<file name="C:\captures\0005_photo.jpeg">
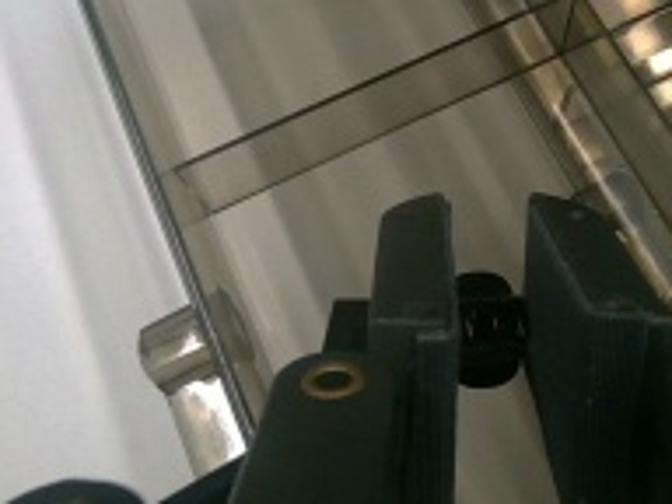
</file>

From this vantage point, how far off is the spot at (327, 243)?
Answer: roughly 0.158 m
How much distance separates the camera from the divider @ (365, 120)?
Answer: roughly 0.166 m
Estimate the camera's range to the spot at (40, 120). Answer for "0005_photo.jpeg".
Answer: roughly 0.171 m
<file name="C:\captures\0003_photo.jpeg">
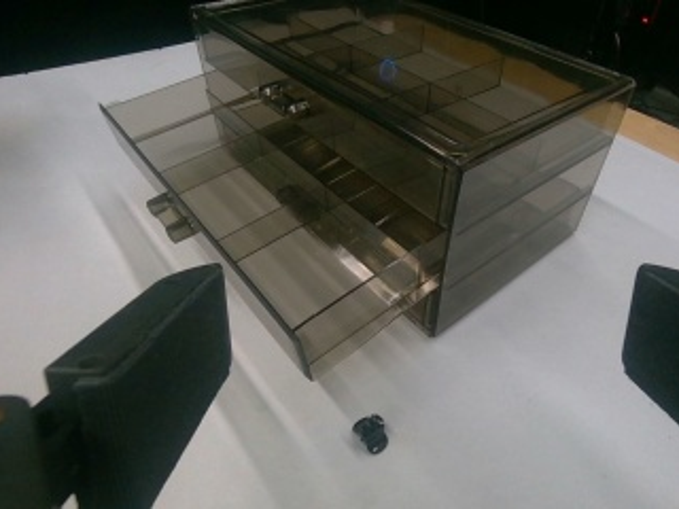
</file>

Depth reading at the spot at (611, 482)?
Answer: roughly 0.183 m
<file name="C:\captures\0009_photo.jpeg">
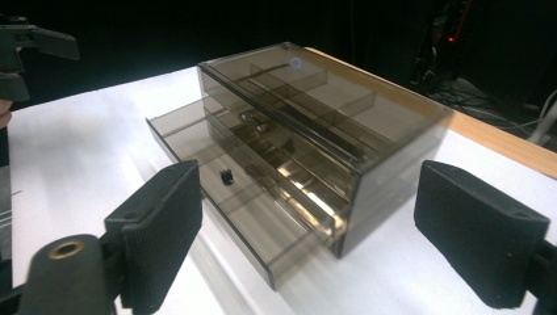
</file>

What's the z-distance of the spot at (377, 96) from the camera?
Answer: roughly 0.287 m
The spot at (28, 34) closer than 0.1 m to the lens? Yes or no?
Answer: no
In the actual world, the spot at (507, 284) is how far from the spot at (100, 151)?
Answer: roughly 0.415 m
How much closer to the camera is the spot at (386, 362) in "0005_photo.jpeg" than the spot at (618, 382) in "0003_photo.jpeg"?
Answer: 0.143 m
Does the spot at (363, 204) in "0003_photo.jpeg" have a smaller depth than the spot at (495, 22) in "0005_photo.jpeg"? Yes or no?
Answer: no
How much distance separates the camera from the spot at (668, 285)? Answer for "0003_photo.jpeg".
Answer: roughly 0.076 m
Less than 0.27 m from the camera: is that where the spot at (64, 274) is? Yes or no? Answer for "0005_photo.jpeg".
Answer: yes
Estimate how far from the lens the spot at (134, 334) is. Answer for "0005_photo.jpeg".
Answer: roughly 0.154 m
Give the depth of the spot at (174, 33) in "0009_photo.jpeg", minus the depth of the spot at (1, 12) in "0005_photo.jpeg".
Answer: 0.523 m
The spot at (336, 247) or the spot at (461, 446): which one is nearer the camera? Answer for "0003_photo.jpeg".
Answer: the spot at (461, 446)
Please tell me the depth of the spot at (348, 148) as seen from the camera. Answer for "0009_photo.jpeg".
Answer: roughly 0.206 m
